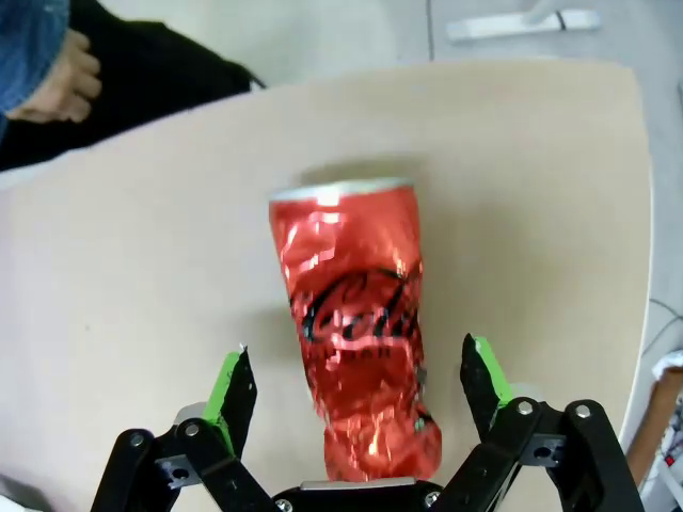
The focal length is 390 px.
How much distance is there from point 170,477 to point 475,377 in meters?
0.102

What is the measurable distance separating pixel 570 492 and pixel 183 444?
0.106m

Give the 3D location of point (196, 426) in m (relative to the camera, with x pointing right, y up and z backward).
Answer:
(-0.038, -0.044, -0.098)

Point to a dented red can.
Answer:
[359, 320]

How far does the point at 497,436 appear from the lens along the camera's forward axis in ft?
0.278

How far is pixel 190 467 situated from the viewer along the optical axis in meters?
0.090

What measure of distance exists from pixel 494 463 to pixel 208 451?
0.069m

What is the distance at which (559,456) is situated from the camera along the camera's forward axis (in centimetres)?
8.8

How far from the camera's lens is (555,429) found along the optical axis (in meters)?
0.088

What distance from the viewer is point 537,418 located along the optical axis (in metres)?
0.089

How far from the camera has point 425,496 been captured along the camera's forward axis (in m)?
0.078

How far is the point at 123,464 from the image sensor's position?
0.081 metres

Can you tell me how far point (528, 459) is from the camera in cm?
9.0

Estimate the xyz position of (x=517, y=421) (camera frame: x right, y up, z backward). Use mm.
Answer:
(48, -40, -89)
